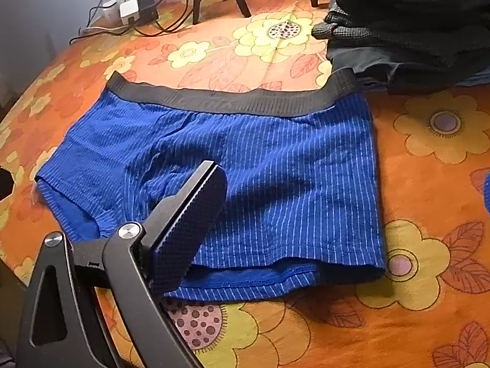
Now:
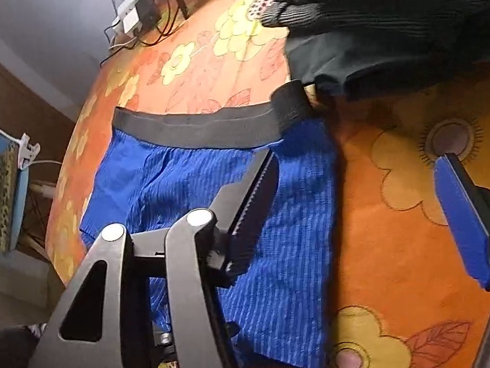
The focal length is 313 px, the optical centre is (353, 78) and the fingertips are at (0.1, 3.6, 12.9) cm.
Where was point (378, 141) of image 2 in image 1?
[398, 120]
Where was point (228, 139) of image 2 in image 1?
[266, 109]
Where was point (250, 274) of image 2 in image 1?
[302, 201]
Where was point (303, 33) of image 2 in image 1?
[349, 45]
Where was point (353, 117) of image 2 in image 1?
[378, 105]
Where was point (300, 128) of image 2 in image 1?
[350, 100]
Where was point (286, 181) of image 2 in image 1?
[335, 134]
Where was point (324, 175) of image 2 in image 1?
[367, 132]
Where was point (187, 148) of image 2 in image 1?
[216, 113]
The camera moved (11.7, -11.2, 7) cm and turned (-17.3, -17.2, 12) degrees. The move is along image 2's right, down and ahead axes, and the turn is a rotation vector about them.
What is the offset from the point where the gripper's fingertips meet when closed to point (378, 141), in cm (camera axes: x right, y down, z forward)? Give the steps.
In image 1: (398, 120)
Lens distortion: small
Corrected for the turn = (398, 120) rotated by (17.3, 17.2, -12) degrees = (501, 2)
Shift in y = 2 - 141 = -139 px
Pixels from centre = 2 - 78 = -76 px
Depth = (focal length * move down - pixels from centre * move ahead) / shift = (313 * (-11.2) - (-76) * 7) / (-139) = (-3505.6 - (-532)) / (-139) = -2973.6 / (-139) = 21.4 cm
Right of the camera = (x - centre x) * depth / focal length = (378 - 353) * 21.4 / 313 = 1.7 cm
Down from the camera = (y - centre y) * depth / focal length = (141 - 78) * 21.4 / 313 = 4.3 cm
Offset = (right, down, depth) - fingertips = (1.7, 4.3, 21.4) - (0.1, 3.6, 12.9) = (1.6, 0.7, 8.5) cm
Is that point where the fingertips would close? no
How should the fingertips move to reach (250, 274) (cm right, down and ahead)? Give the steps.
In image 1: (302, 201)
Lens distortion: too large to triangulate
Estimated depth ~ 17.5 cm
Right of the camera ~ -7.1 cm
Down from the camera ~ 13.4 cm
Offset = (right, down, depth) - fingertips = (-7.1, 13.4, 17.5) - (0.1, 3.6, 12.9) = (-7.2, 9.8, 4.6) cm
Is that point where the fingertips would close? no
